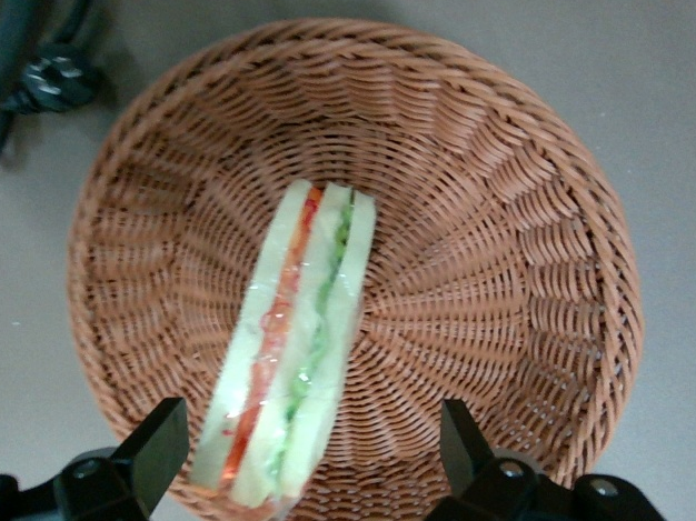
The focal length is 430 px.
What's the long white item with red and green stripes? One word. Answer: Sandwich
How far does the sandwich at pixel column 295, row 352 sit from the reddish-brown wicker basket at pixel column 515, row 272? Report lengths in centimeters. Digits only. Answer: 12.9
Camera distance of the sandwich at pixel column 295, row 352? Report lengths in centimeters. Digits only. Answer: 17.7
From where this photo was taken, how far away is the reddish-brown wicker basket at pixel column 515, row 272? Report lengths in centimeters. Digits only. Answer: 23.2
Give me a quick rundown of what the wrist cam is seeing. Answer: A wrapped sandwich with red and green fillings lies in a round woven wicker basket on a plain grey surface. Two black gripper fingers come in from the bottom corners, and a dark object sits in the top-left corner.
what depth is the spot at column 584, row 450 at
Report lengths in centimeters. Digits only. Answer: 20.4
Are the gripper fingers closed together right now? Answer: No, they're wide apart.
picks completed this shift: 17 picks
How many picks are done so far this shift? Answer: 17 picks
